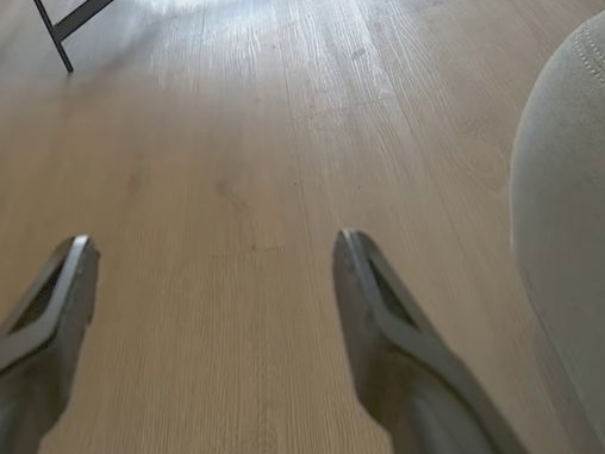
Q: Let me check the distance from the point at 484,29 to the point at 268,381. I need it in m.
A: roughly 0.738 m
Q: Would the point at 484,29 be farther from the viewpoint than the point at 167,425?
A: yes
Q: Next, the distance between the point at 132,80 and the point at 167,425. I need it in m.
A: roughly 0.817 m
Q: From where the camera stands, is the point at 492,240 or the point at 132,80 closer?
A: the point at 492,240
